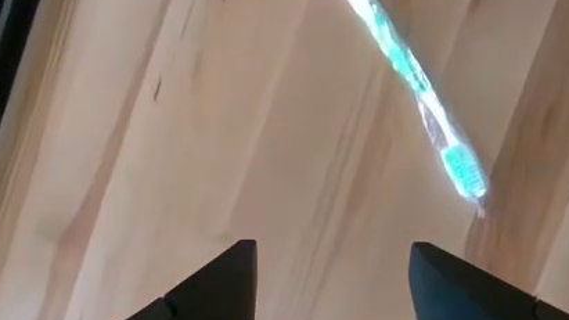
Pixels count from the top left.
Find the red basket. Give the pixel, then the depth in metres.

I don't see any red basket in this image.

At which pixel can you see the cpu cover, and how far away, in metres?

I don't see any cpu cover in this image.

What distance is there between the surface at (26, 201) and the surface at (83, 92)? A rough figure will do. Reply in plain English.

Roughly 0.09 metres.

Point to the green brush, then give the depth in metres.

(407, 69), 0.26 metres

